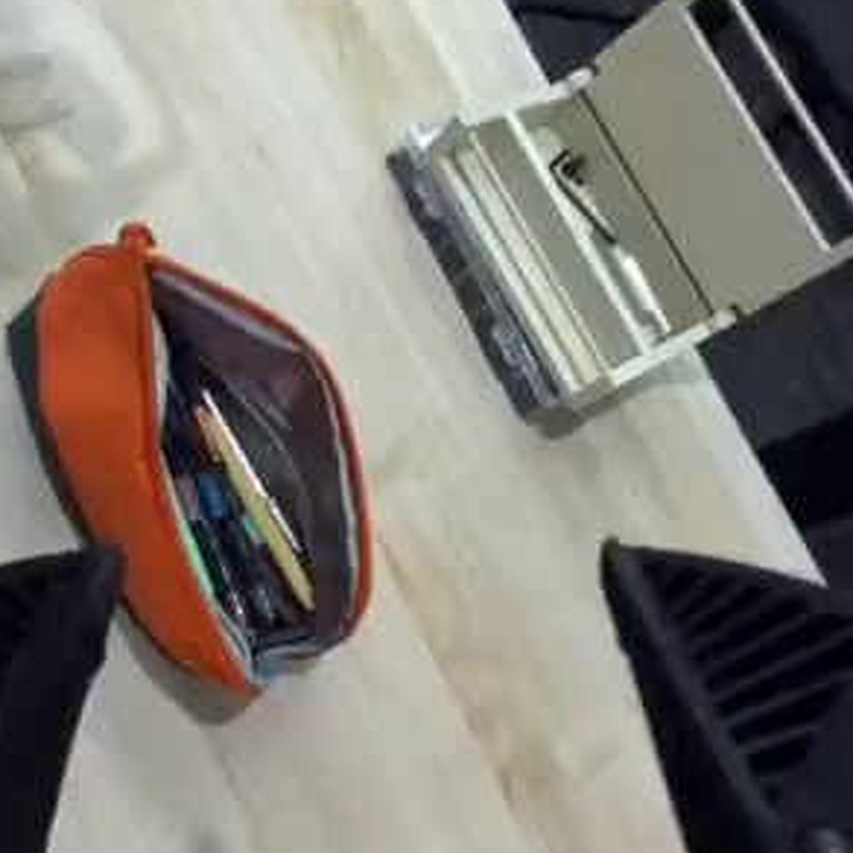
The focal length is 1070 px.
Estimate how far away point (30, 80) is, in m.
0.585
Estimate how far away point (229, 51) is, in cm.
65.3
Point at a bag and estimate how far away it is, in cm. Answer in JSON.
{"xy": [200, 500], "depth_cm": 51.2}
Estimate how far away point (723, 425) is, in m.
0.748
